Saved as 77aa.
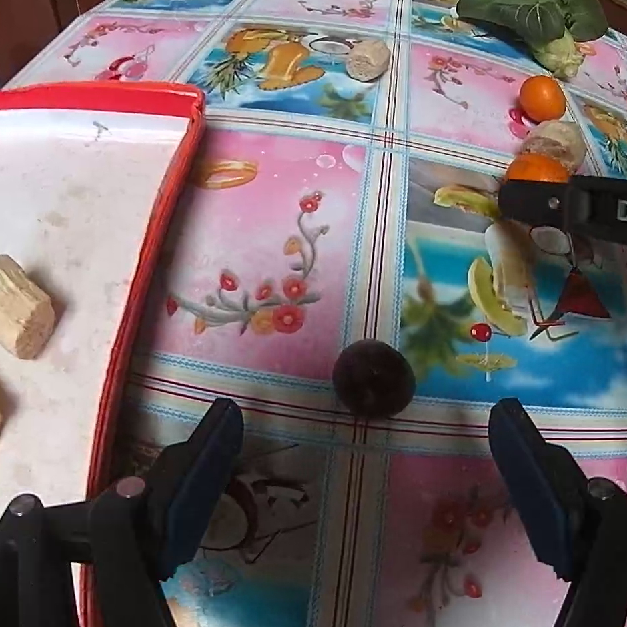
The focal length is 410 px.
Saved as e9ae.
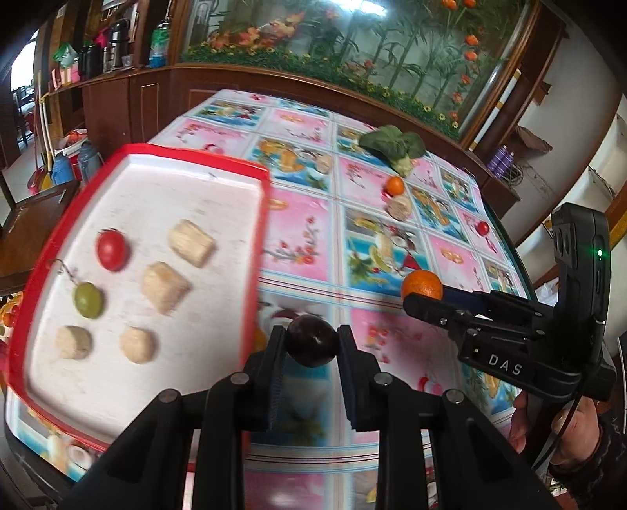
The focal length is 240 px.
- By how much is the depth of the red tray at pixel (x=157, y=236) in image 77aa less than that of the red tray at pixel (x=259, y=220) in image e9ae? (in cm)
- 10.0 centimetres
